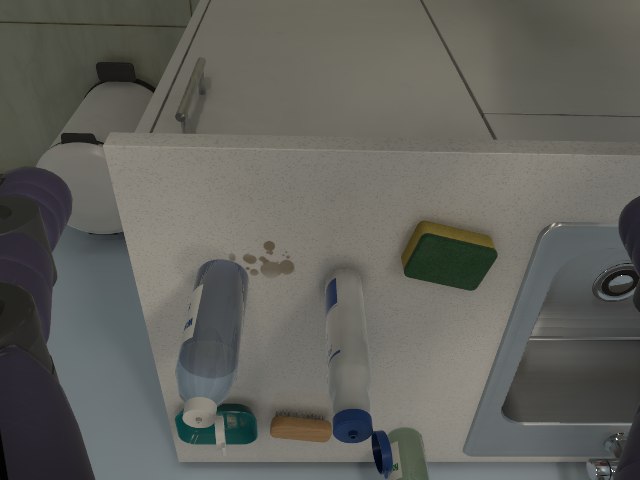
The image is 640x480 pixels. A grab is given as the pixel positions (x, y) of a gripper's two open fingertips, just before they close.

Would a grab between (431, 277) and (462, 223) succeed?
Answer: Yes

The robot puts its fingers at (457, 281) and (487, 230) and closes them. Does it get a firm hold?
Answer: Yes

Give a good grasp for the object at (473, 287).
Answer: [[399, 265], [445, 220]]

